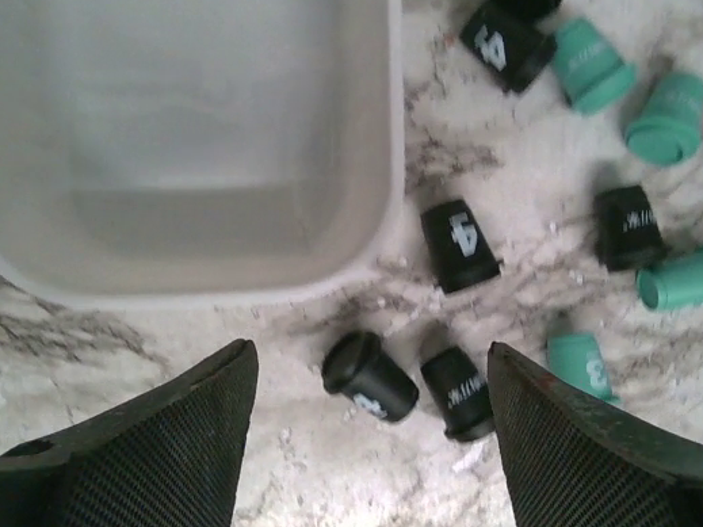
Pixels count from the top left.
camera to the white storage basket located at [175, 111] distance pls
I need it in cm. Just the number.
26
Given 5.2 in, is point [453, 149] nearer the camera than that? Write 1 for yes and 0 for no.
0
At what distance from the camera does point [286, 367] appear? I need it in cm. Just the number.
27
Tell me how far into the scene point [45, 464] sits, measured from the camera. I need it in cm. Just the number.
6
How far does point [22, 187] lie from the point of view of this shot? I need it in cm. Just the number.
23
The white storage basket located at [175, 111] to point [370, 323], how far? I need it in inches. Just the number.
6
